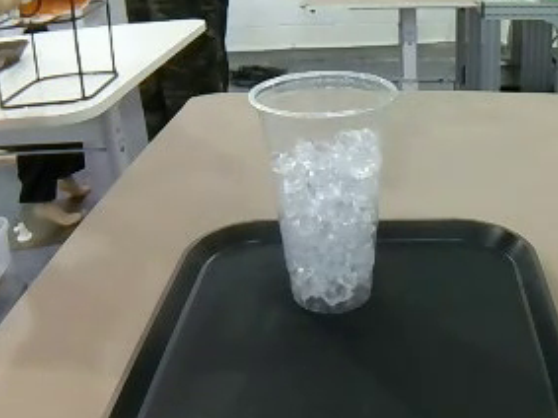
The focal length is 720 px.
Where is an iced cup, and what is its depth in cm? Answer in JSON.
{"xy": [324, 144], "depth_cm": 42.1}
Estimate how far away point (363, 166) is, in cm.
43.7
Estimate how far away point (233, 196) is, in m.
0.650
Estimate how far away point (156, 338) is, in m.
0.444
